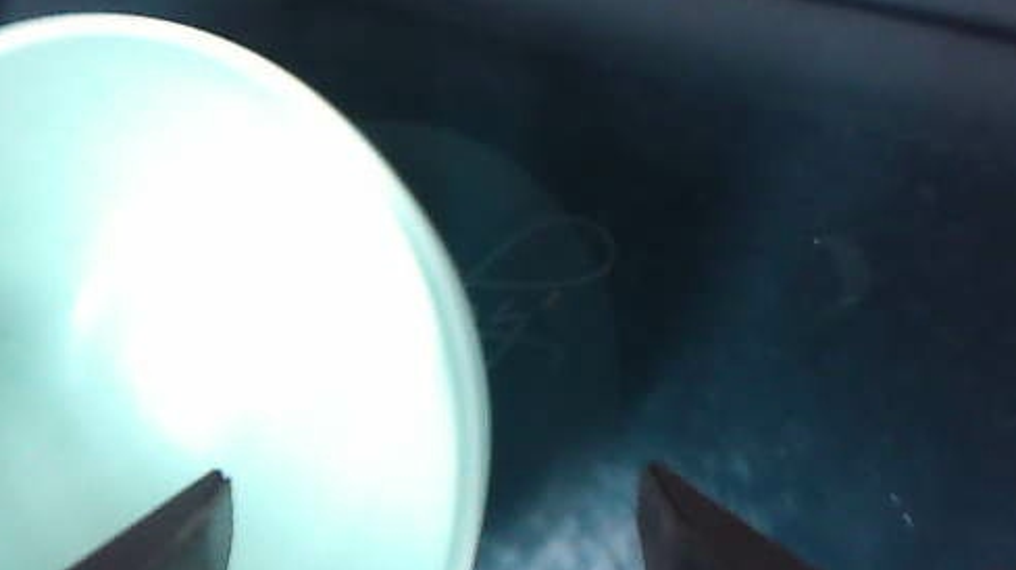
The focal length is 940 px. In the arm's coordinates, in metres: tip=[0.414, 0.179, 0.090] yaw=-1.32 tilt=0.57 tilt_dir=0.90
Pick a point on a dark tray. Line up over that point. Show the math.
Dark tray: at (744, 167)
Going straight down, the gripper lands at: (438, 499)
Error right in the picture ≈ 0.037 m
Error up in the picture ≈ 0.050 m
Picture right, in the arm's axes = (cos(yaw), sin(yaw)) = (cos(-1.32), sin(-1.32)) = (0.248, -0.969)
Picture up, in the arm's axes = (-sin(yaw), cos(yaw)) = (0.969, 0.248)
Move = error right × picture right + error up × picture up = 0.037 × (0.248, -0.969) + 0.050 × (0.969, 0.248) = (0.058, -0.023) m
Goal = tip + move = (0.414, 0.179) + (0.058, -0.023) = (0.472, 0.156) m
Length of the move = √(0.058² + (-0.023)²) = 0.062 m
Lined up to begin with (within 0.02 m)? 0.062 ≥ 0.02, so no
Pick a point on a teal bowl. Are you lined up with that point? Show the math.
Teal bowl: at (103, 265)
Going straight down, the gripper lands at: (438, 499)
Error right in the picture ≈ -0.081 m
Error up in the picture ≈ 0.035 m
Picture right, in the arm's axes = (cos(yaw), sin(yaw)) = (cos(-1.32), sin(-1.32)) = (0.248, -0.969)
Picture up, in the arm's axes = (-sin(yaw), cos(yaw)) = (0.969, 0.248)
Move = error right × picture right + error up × picture up = -0.081 × (0.248, -0.969) + 0.035 × (0.969, 0.248) = (0.014, 0.087) m
Goal = tip + move = (0.414, 0.179) + (0.014, 0.087) = (0.428, 0.266) m
Length of the move = √(0.014² + 0.087²) = 0.088 m
Lined up (within 0.02 m)? 0.088 ≥ 0.02, so no
